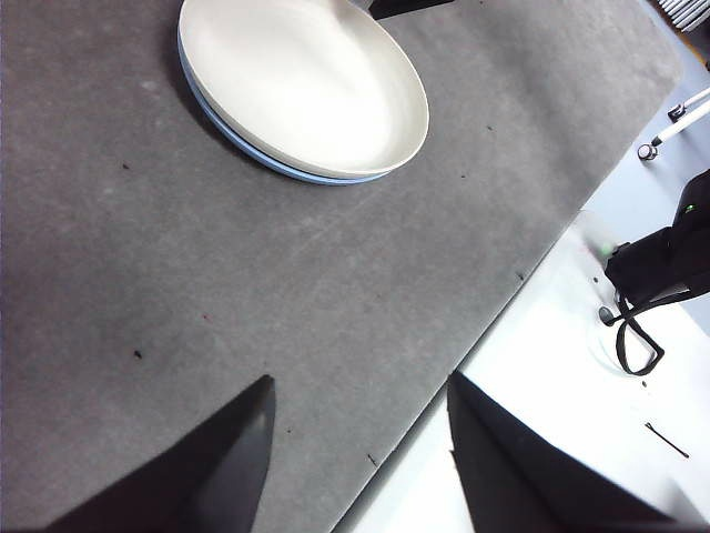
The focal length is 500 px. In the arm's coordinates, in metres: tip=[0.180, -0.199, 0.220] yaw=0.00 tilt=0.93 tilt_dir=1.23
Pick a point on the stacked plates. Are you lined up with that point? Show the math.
Stacked plates: at (305, 83)
Spot straight below the gripper: (223, 475)
Error right in the image ≈ 0.027 m
Error up in the image ≈ 0.298 m
Image right, in the arm's axes = (cos(yaw), sin(yaw)) = (cos(0.00), sin(0.00)) = (1.000, 0.000)
Image up, in the arm's axes = (-sin(yaw), cos(yaw)) = (0.000, 1.000)
Move = error right × image right + error up × image up = 0.027 × (1.000, 0.000) + 0.298 × (0.000, 1.000) = (0.027, 0.298) m
Target = tip + move = (0.180, -0.199) + (0.027, 0.298) = (0.207, 0.099) m
Length of the move = √(0.027² + 0.298²) = 0.299 m
Lined up (within 0.02 m)? 0.299 ≥ 0.02, so no
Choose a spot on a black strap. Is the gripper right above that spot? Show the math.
Black strap: at (624, 335)
Spot straight below the gripper: (223, 475)
Error right in the image ≈ 0.364 m
Error up in the image ≈ 0.138 m
Image right, in the arm's axes = (cos(yaw), sin(yaw)) = (cos(0.00), sin(0.00)) = (1.000, 0.000)
Image up, in the arm's axes = (-sin(yaw), cos(yaw)) = (0.000, 1.000)
Move = error right × image right + error up × image up = 0.364 × (1.000, 0.000) + 0.138 × (0.000, 1.000) = (0.364, 0.138) m
Target = tip + move = (0.180, -0.199) + (0.364, 0.138) = (0.544, -0.061) m
Length of the move = √(0.364² + 0.138²) = 0.389 m
Lined up (within 0.02 m)? 0.389 ≥ 0.02, so no
